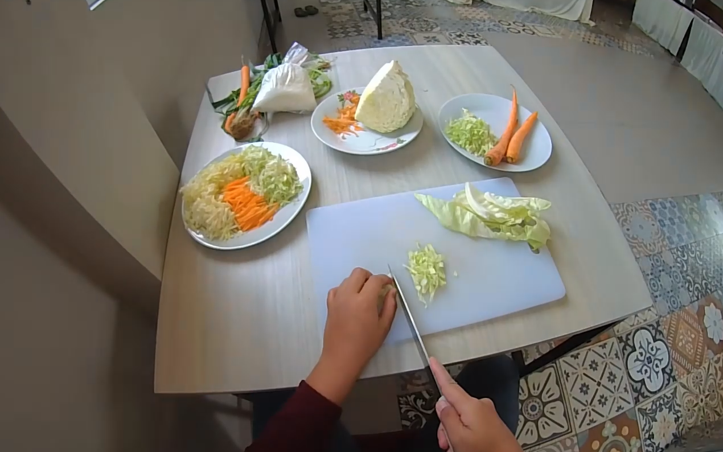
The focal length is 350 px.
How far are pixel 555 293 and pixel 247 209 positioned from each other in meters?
0.483

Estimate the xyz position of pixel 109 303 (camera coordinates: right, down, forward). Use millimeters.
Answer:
(-427, 121, 471)

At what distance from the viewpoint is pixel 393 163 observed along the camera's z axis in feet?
1.994

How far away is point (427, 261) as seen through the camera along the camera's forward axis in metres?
0.471

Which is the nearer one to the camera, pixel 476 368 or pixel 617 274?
pixel 617 274

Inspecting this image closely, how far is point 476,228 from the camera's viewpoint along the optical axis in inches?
19.55

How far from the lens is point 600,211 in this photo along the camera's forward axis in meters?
0.523

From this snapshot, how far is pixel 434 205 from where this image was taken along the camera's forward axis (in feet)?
1.704

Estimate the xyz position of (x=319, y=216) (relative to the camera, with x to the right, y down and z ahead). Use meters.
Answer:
(-0.064, -0.015, 0.536)

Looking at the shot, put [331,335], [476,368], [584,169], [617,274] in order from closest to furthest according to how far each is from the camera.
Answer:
1. [331,335]
2. [617,274]
3. [584,169]
4. [476,368]

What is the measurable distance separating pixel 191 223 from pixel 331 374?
0.334 metres

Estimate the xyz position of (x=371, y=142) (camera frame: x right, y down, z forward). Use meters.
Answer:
(0.019, -0.151, 0.622)

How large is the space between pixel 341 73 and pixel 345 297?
0.600 metres

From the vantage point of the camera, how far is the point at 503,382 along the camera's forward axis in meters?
0.607

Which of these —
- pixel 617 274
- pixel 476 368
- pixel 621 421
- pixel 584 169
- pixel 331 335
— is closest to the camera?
pixel 331 335

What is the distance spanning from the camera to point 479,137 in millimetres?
578

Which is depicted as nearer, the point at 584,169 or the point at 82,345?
the point at 82,345

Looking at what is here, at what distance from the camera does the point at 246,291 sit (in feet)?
1.571

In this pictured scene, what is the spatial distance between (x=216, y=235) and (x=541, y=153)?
0.585m

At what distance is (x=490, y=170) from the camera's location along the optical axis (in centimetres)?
60.0

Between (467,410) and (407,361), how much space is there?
0.431 feet

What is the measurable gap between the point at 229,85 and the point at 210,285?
547mm

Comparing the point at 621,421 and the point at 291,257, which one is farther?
the point at 621,421
